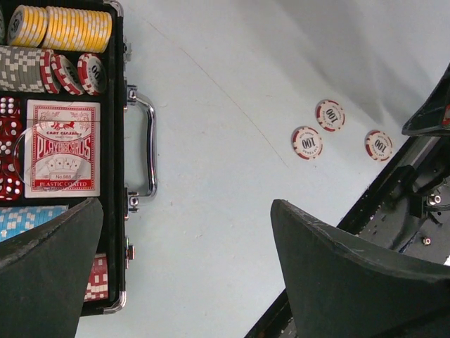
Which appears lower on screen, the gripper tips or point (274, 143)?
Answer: the gripper tips
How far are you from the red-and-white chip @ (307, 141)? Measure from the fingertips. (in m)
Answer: 0.271 m
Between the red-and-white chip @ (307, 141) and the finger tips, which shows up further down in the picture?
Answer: the finger tips
